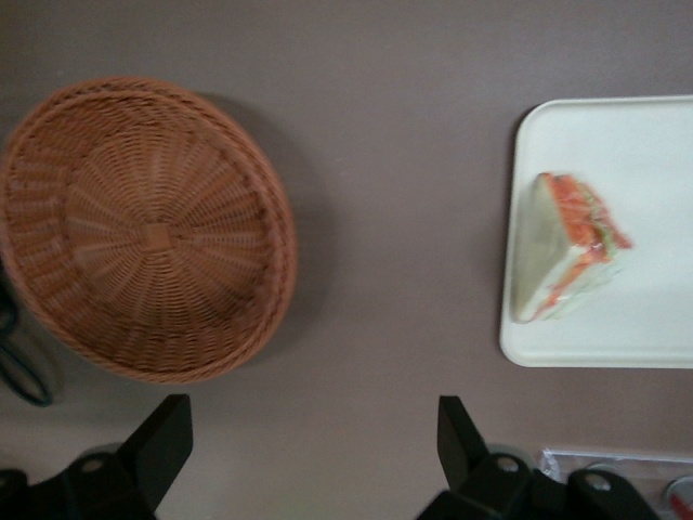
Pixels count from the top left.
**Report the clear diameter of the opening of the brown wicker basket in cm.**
27.5

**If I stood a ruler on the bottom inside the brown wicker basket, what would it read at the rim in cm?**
4.6

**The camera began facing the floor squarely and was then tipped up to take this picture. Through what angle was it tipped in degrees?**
17

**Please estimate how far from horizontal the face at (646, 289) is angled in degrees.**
0

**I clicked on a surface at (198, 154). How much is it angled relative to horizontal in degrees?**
3

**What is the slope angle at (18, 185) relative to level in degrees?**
53

